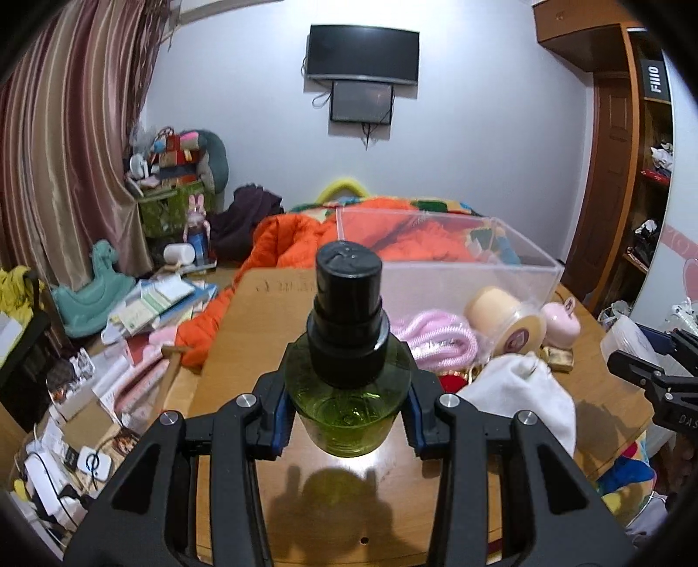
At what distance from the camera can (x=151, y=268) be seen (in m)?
1.495

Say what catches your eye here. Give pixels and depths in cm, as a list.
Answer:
- green bottle (349, 405): 7.8 cm

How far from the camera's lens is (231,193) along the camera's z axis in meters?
1.793

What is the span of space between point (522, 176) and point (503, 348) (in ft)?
7.178

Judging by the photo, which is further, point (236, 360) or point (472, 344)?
point (236, 360)

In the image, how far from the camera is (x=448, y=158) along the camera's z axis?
5.578 feet

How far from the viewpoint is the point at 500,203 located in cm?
186.3

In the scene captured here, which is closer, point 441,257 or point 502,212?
point 441,257

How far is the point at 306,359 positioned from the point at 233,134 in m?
2.006

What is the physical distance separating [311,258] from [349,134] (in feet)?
5.077

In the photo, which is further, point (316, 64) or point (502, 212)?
point (502, 212)

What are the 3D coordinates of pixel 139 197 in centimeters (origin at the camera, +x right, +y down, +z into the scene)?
(-138.8, -55.7, 130.1)

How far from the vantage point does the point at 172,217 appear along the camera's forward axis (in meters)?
1.397

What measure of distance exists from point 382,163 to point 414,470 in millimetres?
1863

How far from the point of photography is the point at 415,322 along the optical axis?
225mm

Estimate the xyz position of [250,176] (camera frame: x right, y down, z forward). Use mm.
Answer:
(-719, -758, 1741)

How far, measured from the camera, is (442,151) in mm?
1680

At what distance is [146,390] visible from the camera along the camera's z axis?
12.88 inches
